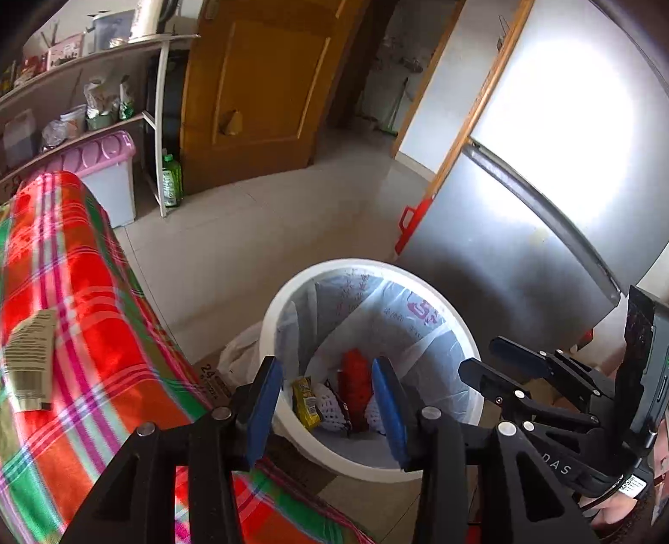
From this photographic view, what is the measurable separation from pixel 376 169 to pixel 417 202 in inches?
16.85

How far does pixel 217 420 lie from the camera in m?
0.066

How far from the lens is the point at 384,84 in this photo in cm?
258.2

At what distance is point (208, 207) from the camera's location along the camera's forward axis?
103.0cm

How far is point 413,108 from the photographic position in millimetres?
1960

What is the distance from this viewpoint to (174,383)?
6.50 inches

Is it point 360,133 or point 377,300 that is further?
point 360,133

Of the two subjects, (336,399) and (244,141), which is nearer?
(336,399)

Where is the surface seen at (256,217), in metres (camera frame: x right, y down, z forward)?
(-0.331, -0.234, 1.075)

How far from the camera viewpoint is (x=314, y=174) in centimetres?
151.9

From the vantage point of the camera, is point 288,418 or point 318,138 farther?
point 318,138

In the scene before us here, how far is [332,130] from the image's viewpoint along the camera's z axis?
2.379 meters

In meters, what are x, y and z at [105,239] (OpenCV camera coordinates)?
(-0.296, -0.050, 0.244)

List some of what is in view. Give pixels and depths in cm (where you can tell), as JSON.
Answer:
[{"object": "white bin", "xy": [456, 311]}, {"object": "yellow wrapper", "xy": [306, 401], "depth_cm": 28.1}]

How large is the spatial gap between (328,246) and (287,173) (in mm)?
613

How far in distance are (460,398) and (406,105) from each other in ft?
12.250

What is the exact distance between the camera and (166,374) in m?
0.161

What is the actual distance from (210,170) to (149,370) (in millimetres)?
1149
